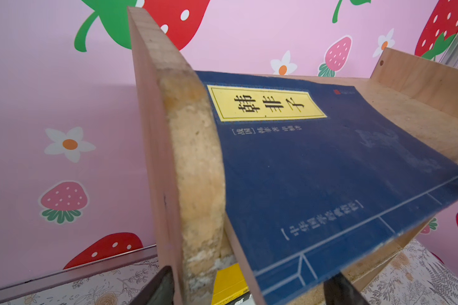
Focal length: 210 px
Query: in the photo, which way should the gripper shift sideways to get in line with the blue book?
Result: right
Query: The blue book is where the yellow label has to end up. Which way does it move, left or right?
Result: right
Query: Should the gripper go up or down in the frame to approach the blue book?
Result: up
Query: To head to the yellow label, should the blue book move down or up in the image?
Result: up
